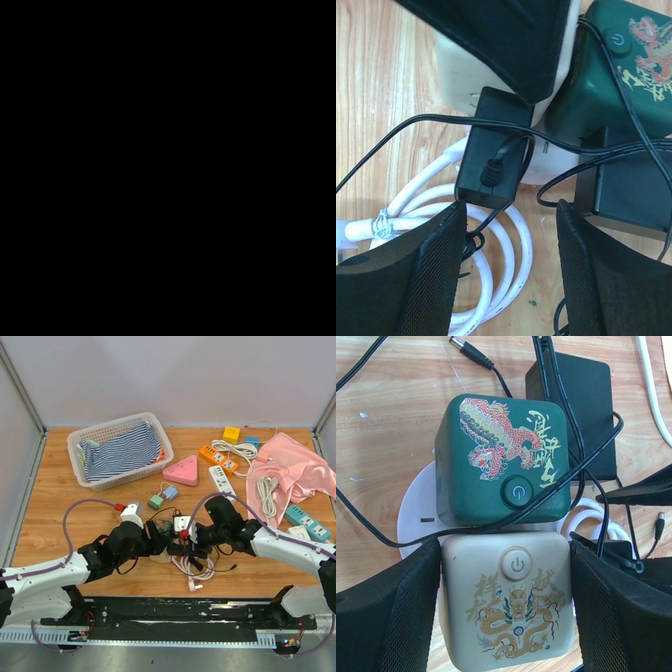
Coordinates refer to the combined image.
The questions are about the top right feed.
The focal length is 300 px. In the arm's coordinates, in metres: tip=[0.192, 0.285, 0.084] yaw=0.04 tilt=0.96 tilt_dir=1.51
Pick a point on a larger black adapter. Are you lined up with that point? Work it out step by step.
Larger black adapter: at (656, 196)
Where the gripper would land, going straight down: (510, 206)
Gap right in the picture ≈ 0.065 m
Gap up in the picture ≈ 0.004 m
Picture right, in the arm's axes = (cos(yaw), sin(yaw)) = (cos(0.04), sin(0.04)) = (0.999, 0.040)
Picture up, in the arm's axes = (-sin(yaw), cos(yaw)) = (-0.040, 0.999)
Move = gap right · picture right + gap up · picture up = 0.065 · (0.999, 0.040) + 0.004 · (-0.040, 0.999) = (0.065, 0.007) m
Target = tip + move = (0.192, 0.285) + (0.065, 0.007) = (0.257, 0.292) m
Distance to move = √(0.065² + 0.007²) = 0.065 m
Lined up (within 0.02 m)? 0.065 ≥ 0.02, so no
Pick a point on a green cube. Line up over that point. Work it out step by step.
Green cube: at (628, 70)
Where the gripper would land, going straight down: (510, 206)
Gap right in the picture ≈ 0.047 m
Gap up in the picture ≈ 0.059 m
Picture right, in the arm's axes = (cos(yaw), sin(yaw)) = (cos(0.04), sin(0.04)) = (0.999, 0.040)
Picture up, in the arm's axes = (-sin(yaw), cos(yaw)) = (-0.040, 0.999)
Move = gap right · picture right + gap up · picture up = 0.047 · (0.999, 0.040) + 0.059 · (-0.040, 0.999) = (0.045, 0.061) m
Target = tip + move = (0.192, 0.285) + (0.045, 0.061) = (0.237, 0.346) m
Distance to move = √(0.045² + 0.061²) = 0.076 m
Already lined up (within 0.02 m)? 0.076 ≥ 0.02, so no
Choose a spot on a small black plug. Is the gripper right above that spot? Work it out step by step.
Small black plug: at (494, 150)
Where the gripper would land, going straight down: (510, 206)
Gap right in the picture ≈ -0.010 m
Gap up in the picture ≈ 0.023 m
Picture right, in the arm's axes = (cos(yaw), sin(yaw)) = (cos(0.04), sin(0.04)) = (0.999, 0.040)
Picture up, in the arm's axes = (-sin(yaw), cos(yaw)) = (-0.040, 0.999)
Move = gap right · picture right + gap up · picture up = -0.010 · (0.999, 0.040) + 0.023 · (-0.040, 0.999) = (-0.011, 0.023) m
Target = tip + move = (0.192, 0.285) + (-0.011, 0.023) = (0.181, 0.308) m
Distance to move = √((-0.011)² + 0.023²) = 0.025 m
Lined up (within 0.02 m)? 0.025 ≥ 0.02, so no
